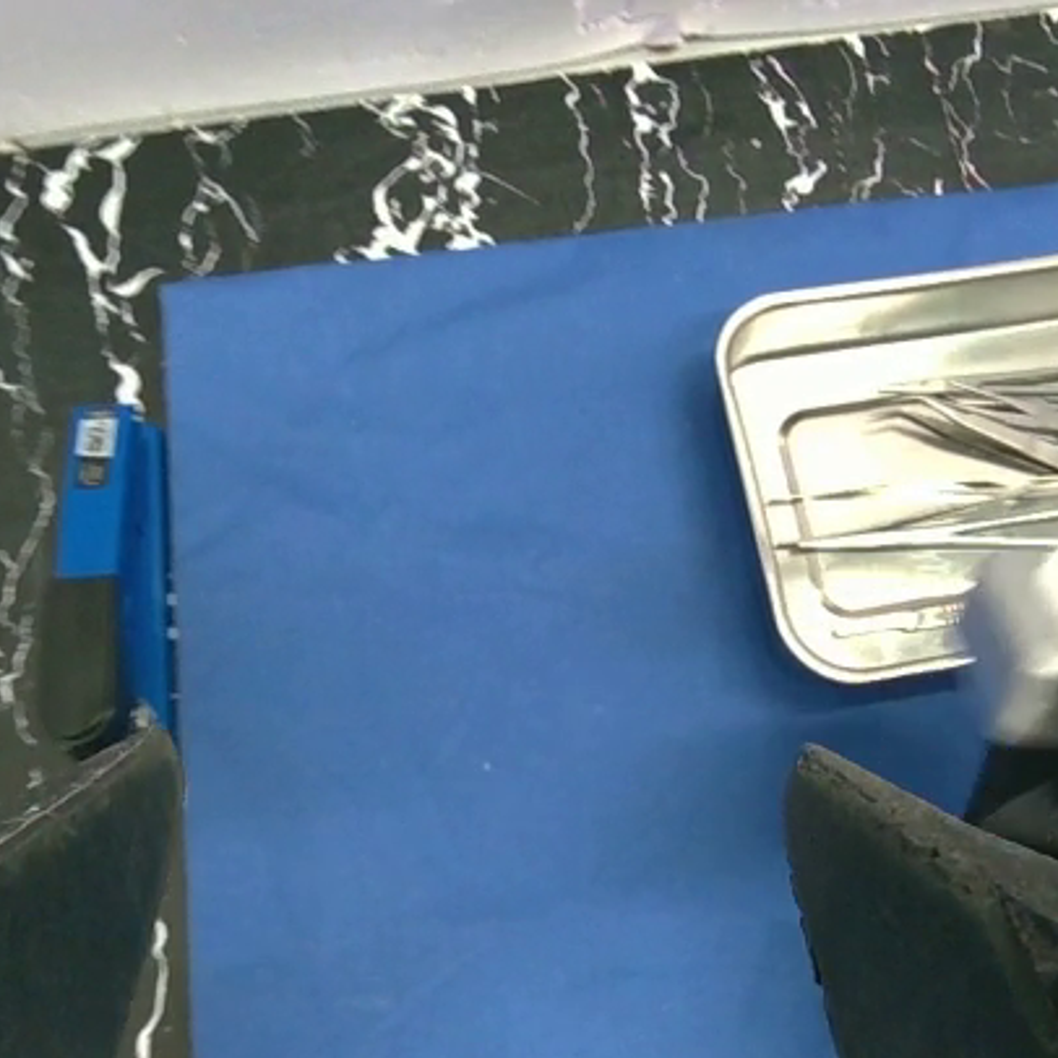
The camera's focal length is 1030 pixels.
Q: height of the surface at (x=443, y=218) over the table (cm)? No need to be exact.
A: 0
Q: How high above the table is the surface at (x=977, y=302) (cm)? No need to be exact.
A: 2
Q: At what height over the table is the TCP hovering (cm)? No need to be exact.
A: 26
